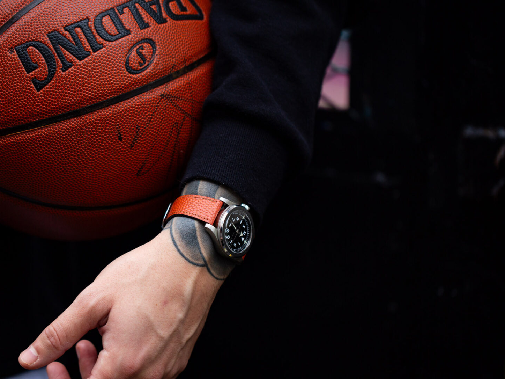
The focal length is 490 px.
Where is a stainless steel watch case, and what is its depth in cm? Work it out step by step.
Location: (220, 227)
Opposite edges: (228, 257), (230, 200)
Size in pixels = sqrt((230 - 228)^2 + (257 - 200)^2) = 57 px
Real size: about 4.1 cm
Depth = focal length * real size / size in pixels = 490 * 4.1 / 57 = 35.2 cm
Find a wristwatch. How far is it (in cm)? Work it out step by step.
Location: (218, 221)
Opposite edges: (175, 199), (251, 240)
Size in pixels = sqrt((251 - 175)^2 + (240 - 199)^2) = 86 px
Real size: about 6.3 cm
Depth = focal length * real size / size in pixels = 490 * 6.3 / 86 = 35.9 cm
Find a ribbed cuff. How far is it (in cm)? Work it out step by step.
Location: (240, 161)
Opposite edges: (198, 139), (281, 182)
Size in pixels = sqrt((281 - 198)^2 + (182 - 139)^2) = 93 px
Real size: about 7.0 cm
Depth = focal length * real size / size in pixels = 490 * 7.0 / 93 = 36.9 cm
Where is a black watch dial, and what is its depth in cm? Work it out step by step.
Location: (237, 231)
Opposite edges: (234, 254), (240, 210)
Size in pixels = sqrt((240 - 234)^2 + (254 - 210)^2) = 44 px
Real size: about 3.3 cm
Depth = focal length * real size / size in pixels = 490 * 3.3 / 44 = 36.8 cm
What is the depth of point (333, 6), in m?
0.43
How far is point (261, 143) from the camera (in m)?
0.37
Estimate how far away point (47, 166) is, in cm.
36.7
